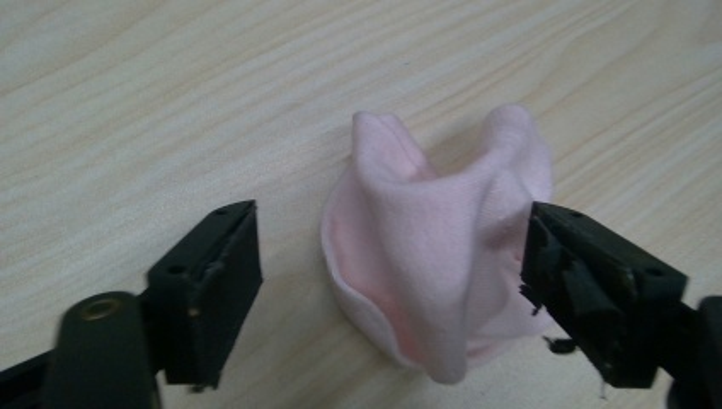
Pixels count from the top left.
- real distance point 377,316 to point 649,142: 13.8 cm
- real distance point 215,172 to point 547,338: 12.4 cm
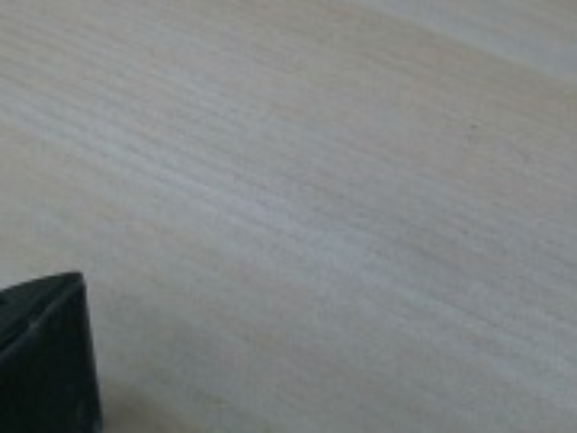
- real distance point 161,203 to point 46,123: 2.8 cm
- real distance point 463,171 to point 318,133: 2.6 cm
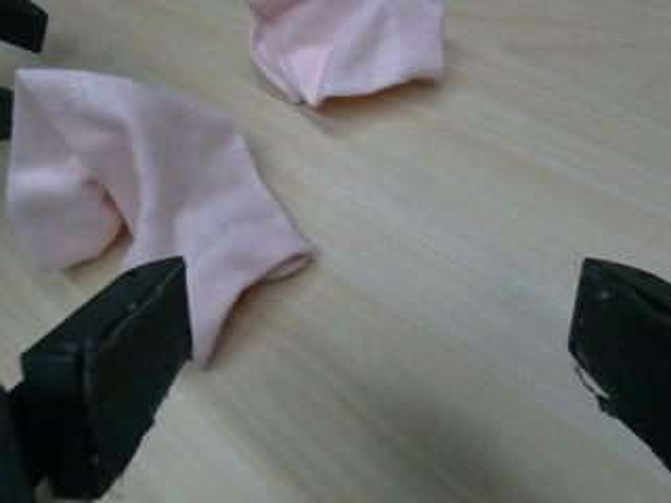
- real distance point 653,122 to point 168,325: 19.1 cm
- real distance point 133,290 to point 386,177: 12.6 cm
